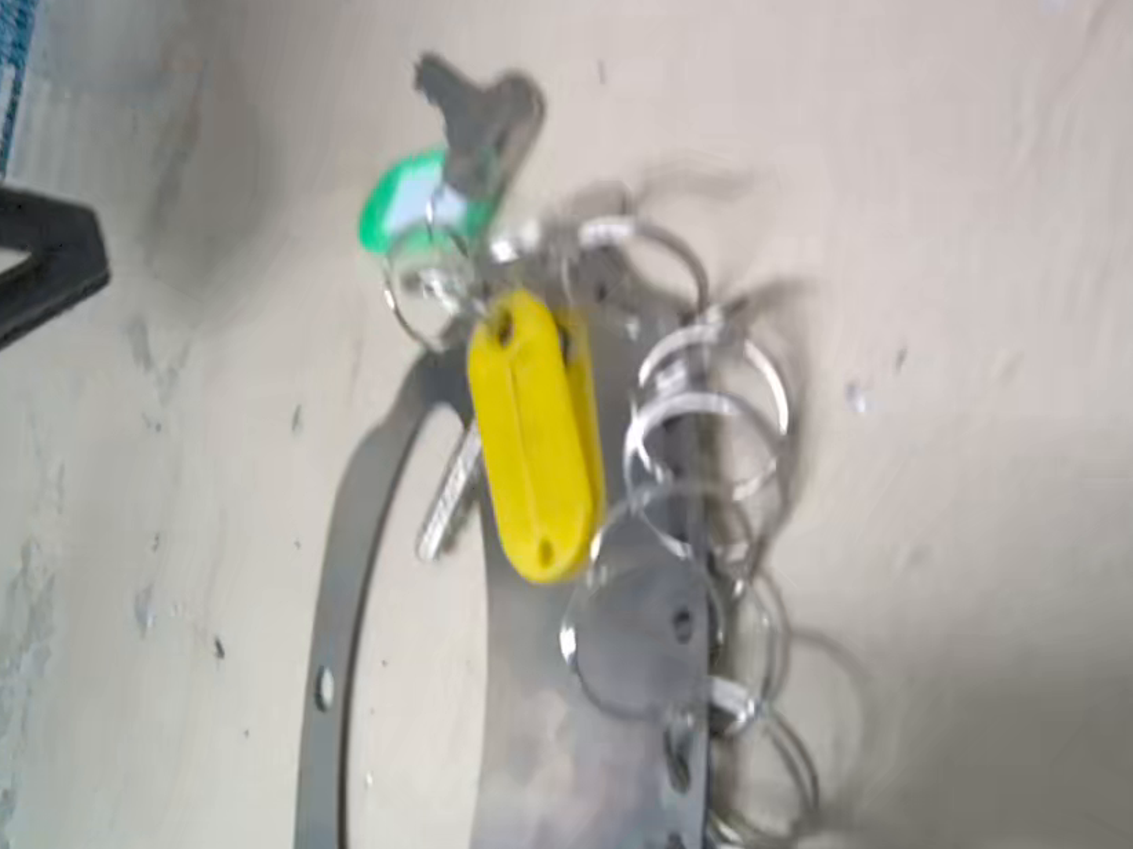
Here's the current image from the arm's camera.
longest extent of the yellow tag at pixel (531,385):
0.05 m.
